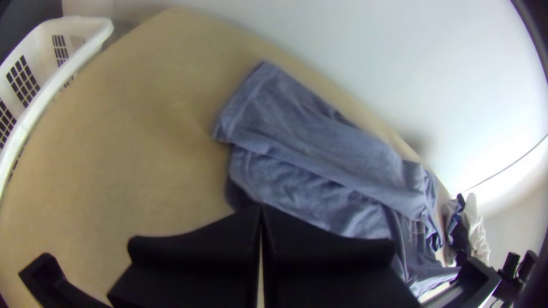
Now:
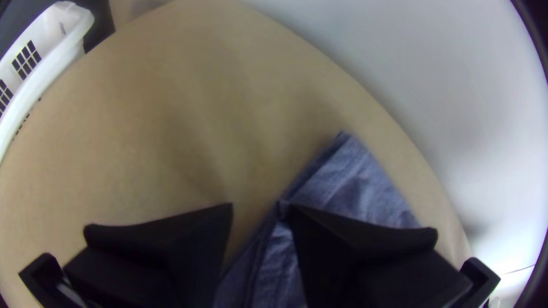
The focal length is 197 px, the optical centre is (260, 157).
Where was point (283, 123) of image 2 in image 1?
[233, 62]
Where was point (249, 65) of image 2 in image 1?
[212, 42]
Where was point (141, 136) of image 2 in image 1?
[169, 71]
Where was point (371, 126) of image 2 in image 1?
[282, 62]
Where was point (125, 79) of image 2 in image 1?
[150, 52]
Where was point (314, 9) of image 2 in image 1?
[241, 10]
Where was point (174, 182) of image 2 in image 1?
[191, 84]
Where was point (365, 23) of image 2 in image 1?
[274, 11]
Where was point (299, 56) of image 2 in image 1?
[236, 36]
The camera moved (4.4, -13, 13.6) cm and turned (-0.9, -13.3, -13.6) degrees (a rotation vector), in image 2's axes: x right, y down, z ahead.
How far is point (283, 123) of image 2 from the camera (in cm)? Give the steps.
Same point in image 1: (233, 62)
Lens distortion: too large to triangulate
Depth by eye: about 15.0 cm
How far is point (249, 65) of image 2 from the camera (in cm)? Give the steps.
Same point in image 1: (212, 42)
Lens distortion: too large to triangulate
Depth by eye: about 16.1 cm
